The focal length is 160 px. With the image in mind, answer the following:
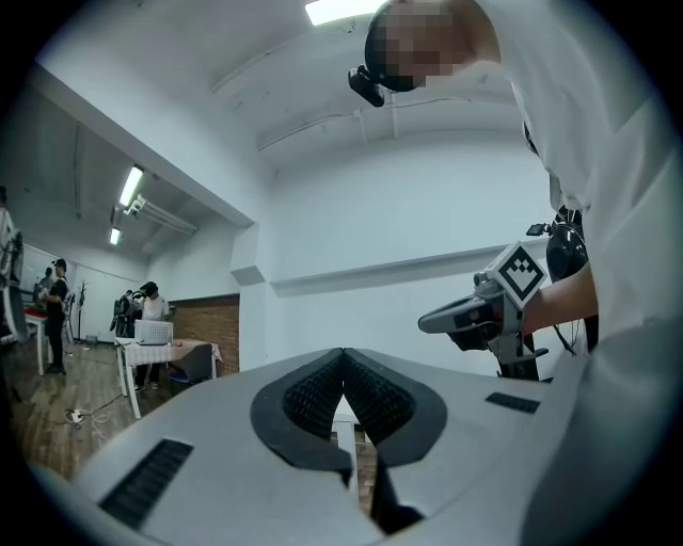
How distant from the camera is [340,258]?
1486 millimetres

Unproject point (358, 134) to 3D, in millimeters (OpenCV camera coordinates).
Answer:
(243, -1717, 1695)

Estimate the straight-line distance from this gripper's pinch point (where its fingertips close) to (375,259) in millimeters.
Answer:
1318

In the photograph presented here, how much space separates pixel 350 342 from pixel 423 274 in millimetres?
907

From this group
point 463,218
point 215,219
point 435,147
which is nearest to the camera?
point 463,218

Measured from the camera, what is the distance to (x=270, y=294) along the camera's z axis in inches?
63.43

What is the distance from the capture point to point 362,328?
140.3 cm

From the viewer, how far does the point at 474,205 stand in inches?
47.96

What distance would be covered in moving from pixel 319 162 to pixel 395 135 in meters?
1.059

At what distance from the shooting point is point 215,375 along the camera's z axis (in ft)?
5.719

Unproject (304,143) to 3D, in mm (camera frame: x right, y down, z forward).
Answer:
(-449, -1663, 1782)

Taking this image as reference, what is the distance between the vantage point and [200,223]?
104.59 inches

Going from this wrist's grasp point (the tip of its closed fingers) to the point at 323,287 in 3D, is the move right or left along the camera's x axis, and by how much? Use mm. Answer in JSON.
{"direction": "left", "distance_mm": 161}

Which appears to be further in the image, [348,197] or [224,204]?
[348,197]

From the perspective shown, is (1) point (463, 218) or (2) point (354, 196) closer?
(1) point (463, 218)

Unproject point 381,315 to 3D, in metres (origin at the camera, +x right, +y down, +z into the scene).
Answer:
(0.379, 0.406, 1.386)

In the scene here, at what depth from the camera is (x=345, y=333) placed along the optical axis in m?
1.439

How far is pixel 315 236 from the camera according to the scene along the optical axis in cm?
163.7

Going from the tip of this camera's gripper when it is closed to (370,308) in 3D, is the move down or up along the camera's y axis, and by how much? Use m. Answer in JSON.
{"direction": "down", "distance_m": 0.302}

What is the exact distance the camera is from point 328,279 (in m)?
1.626

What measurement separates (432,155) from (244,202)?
216.1cm

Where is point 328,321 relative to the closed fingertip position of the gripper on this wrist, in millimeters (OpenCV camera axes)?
(-112, 449, 1407)

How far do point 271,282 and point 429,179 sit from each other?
1.986 m

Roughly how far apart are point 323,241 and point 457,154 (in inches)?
74.25

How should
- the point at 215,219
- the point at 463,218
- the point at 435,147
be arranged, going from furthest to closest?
1. the point at 215,219
2. the point at 435,147
3. the point at 463,218

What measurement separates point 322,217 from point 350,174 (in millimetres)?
642

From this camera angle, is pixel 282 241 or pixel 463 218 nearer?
pixel 463 218
